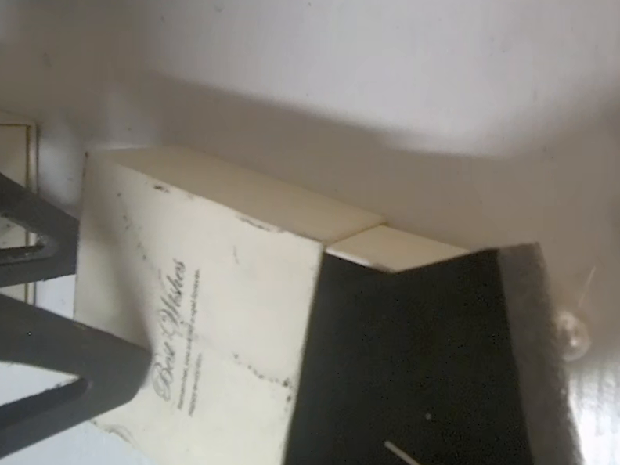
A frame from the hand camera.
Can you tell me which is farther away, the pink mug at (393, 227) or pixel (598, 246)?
Not in the image

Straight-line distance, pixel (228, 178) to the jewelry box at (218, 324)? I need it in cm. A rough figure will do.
4 centimeters

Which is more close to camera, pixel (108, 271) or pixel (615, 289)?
Pixel (615, 289)

